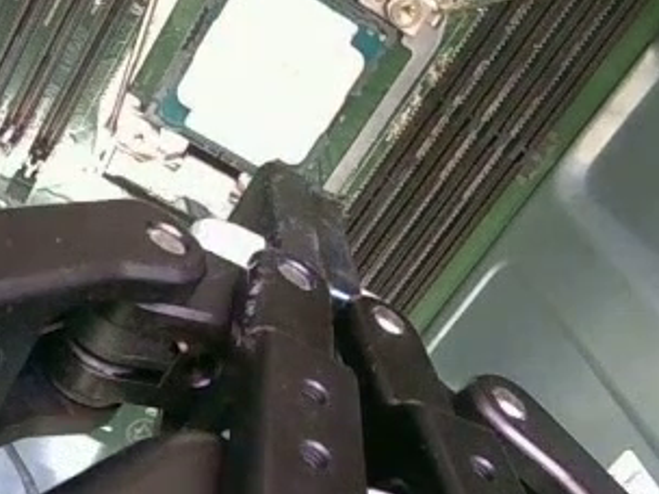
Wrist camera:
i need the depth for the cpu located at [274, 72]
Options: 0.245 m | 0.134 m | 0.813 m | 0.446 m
0.245 m

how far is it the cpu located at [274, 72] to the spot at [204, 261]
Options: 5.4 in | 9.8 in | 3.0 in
5.4 in

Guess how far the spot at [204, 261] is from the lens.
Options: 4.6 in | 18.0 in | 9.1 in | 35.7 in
4.6 in

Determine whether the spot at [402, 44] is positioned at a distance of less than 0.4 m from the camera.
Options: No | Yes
Yes

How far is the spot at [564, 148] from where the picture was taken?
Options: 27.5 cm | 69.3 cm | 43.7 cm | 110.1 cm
27.5 cm

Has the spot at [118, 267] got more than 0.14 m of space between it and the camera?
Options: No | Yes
No

